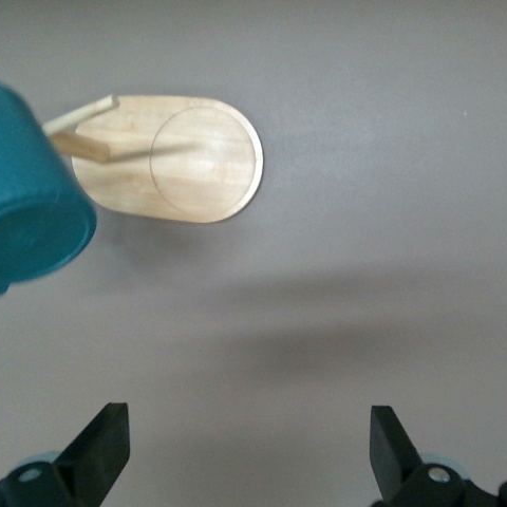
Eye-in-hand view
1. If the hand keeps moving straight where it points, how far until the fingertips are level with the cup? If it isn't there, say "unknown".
Approximately 0.044 metres
